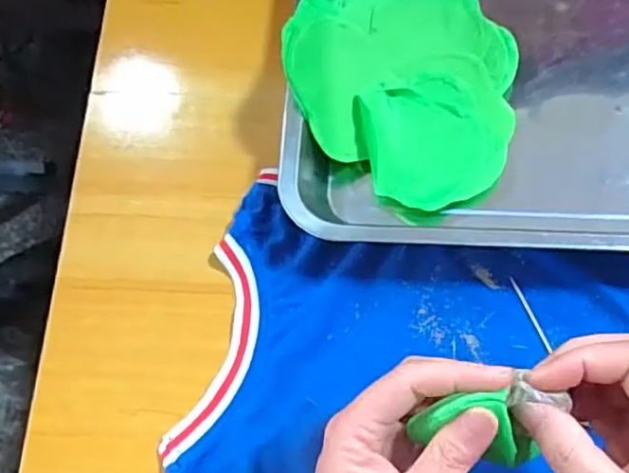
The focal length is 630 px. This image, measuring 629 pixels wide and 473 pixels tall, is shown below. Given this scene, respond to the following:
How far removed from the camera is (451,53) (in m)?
0.438

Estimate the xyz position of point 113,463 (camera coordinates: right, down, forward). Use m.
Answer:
(-0.119, 0.137, 0.381)

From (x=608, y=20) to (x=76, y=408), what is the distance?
0.450 m

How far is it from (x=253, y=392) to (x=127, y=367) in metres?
0.084

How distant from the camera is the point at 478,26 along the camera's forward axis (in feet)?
1.457

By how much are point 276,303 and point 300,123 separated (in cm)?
11.0

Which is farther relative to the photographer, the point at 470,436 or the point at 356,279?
the point at 356,279

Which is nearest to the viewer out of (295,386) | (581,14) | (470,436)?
(470,436)

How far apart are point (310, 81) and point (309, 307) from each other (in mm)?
139

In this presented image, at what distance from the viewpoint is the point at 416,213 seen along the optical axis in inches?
15.86

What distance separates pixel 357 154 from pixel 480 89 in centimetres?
9.6

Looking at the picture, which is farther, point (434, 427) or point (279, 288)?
point (279, 288)

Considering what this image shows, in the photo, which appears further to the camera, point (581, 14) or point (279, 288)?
point (581, 14)

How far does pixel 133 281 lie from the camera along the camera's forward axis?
0.420 m

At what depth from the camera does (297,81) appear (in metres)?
0.401

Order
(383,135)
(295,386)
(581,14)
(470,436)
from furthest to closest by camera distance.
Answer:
(581,14) → (383,135) → (295,386) → (470,436)

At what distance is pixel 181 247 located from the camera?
42.6cm

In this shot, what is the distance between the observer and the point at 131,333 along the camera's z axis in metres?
0.408

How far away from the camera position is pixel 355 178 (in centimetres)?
42.1

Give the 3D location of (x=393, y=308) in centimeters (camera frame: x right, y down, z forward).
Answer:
(5.0, 4.5, 38.1)

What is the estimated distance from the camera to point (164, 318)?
1.346 ft

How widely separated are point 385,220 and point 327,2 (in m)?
0.156

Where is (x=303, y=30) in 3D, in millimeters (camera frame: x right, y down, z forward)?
(-4, -124, 413)
